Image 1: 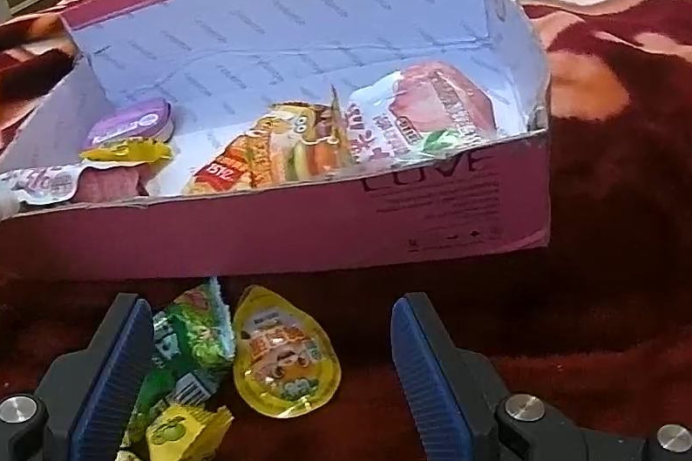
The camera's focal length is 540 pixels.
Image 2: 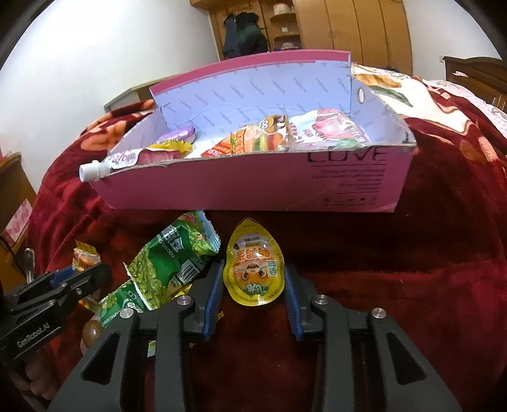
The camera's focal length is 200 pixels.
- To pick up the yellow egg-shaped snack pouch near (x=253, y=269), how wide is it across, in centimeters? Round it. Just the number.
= 3
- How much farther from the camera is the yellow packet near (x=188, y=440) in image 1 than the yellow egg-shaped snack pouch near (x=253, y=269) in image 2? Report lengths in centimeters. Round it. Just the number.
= 5
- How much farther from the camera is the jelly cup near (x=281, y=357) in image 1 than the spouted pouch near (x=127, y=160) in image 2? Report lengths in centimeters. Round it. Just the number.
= 5
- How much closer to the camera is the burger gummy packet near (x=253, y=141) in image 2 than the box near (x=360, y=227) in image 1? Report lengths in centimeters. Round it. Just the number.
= 7
